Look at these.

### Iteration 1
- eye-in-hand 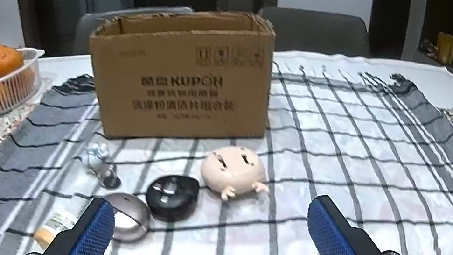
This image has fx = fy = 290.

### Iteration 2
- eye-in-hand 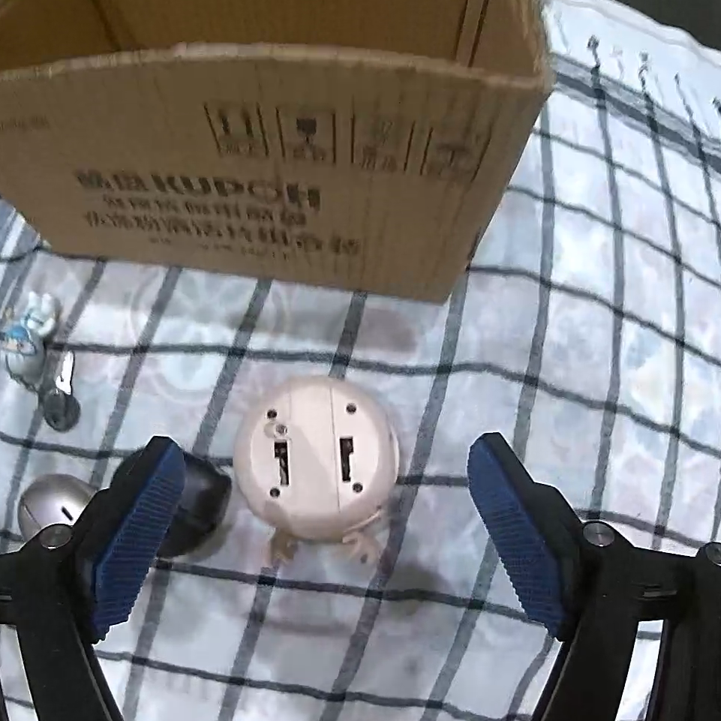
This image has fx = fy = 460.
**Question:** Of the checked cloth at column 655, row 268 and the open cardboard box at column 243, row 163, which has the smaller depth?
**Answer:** The open cardboard box is in front.

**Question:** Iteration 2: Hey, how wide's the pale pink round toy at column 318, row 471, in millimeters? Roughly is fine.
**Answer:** Approximately 69 mm.

